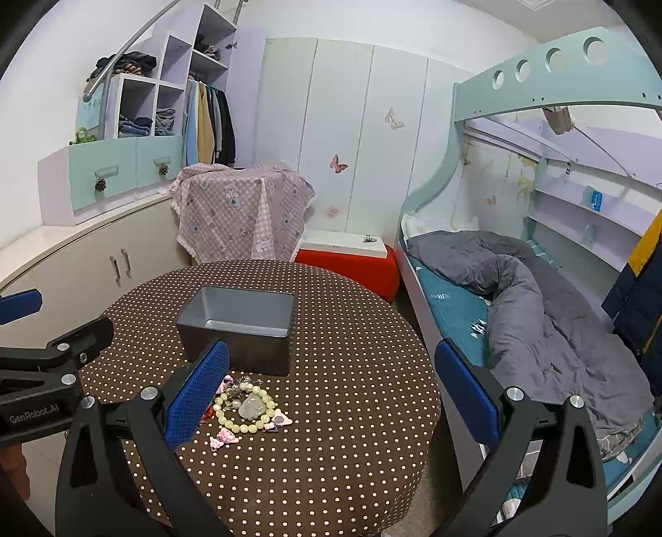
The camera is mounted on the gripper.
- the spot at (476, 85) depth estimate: 1021 mm
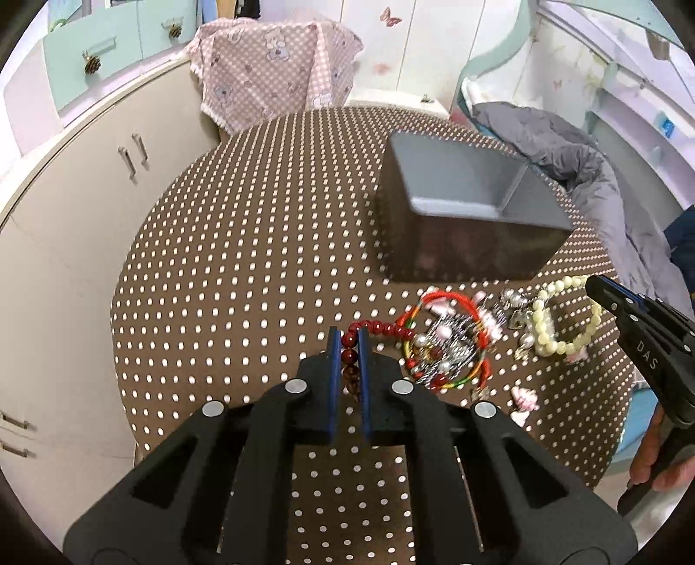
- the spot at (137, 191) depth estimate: 564 mm
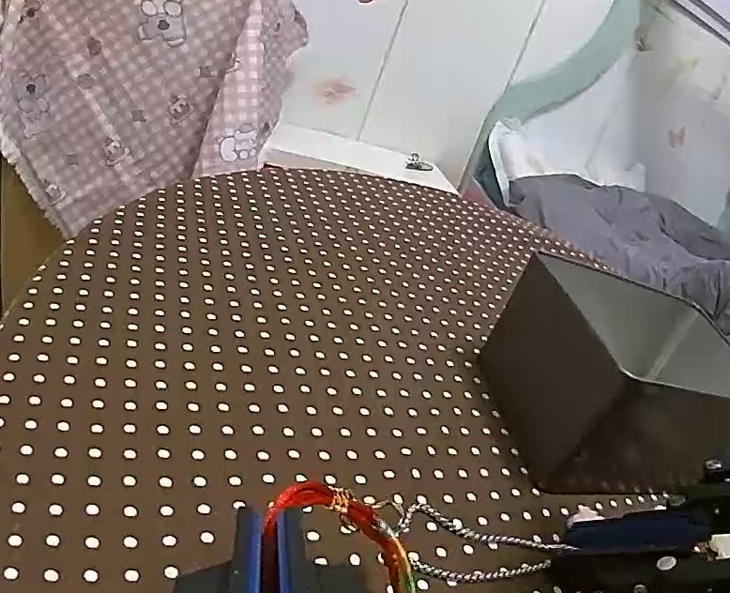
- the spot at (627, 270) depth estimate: 1331 mm
